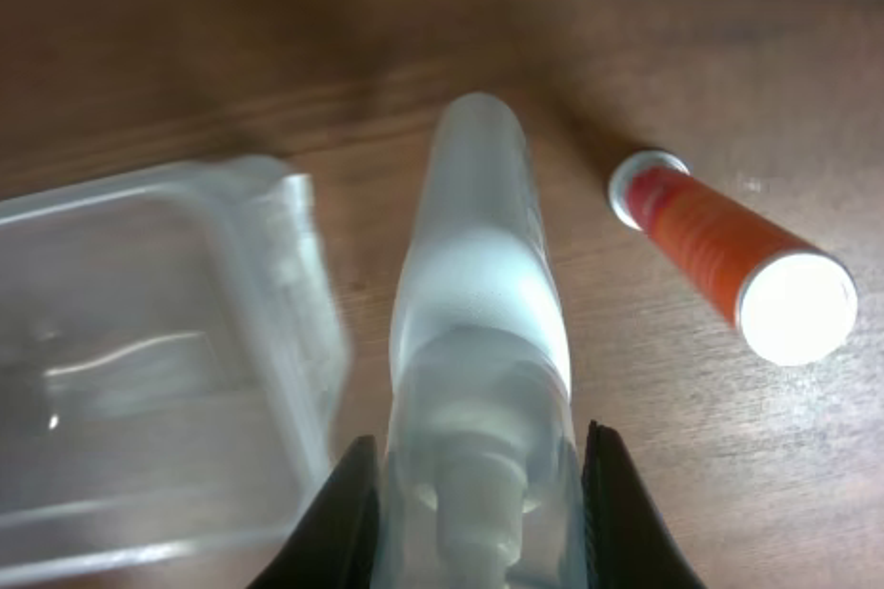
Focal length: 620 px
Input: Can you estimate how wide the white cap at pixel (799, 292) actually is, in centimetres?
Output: 2.6 cm.
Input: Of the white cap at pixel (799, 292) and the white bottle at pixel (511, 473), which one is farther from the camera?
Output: The white cap.
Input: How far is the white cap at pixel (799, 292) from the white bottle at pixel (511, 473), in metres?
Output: 0.096 m.
